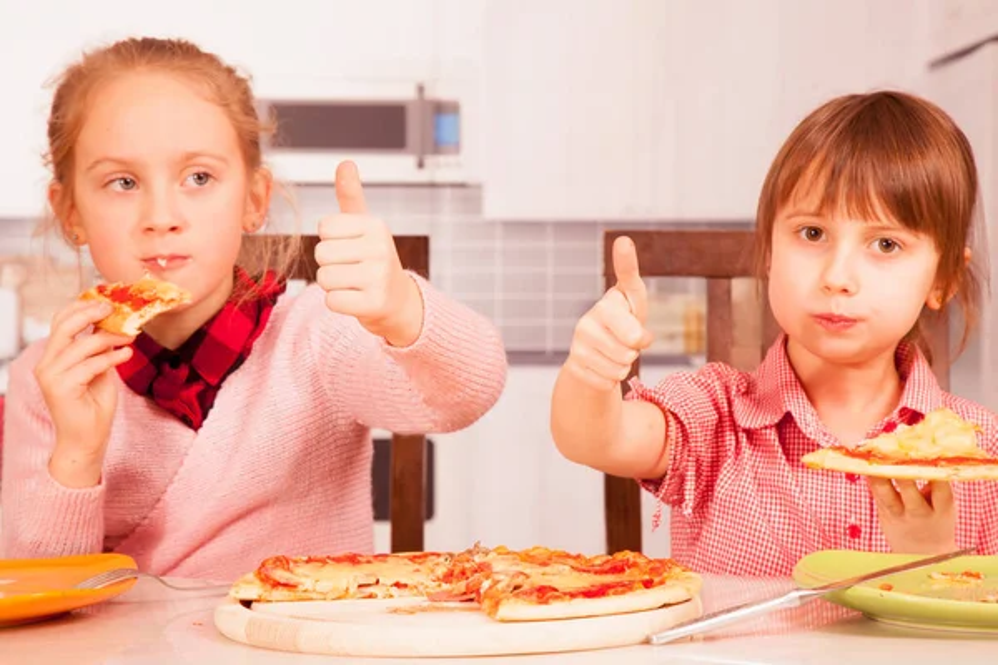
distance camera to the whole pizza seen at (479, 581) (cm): 125
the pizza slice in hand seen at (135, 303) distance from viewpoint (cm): 153
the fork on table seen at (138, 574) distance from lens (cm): 134
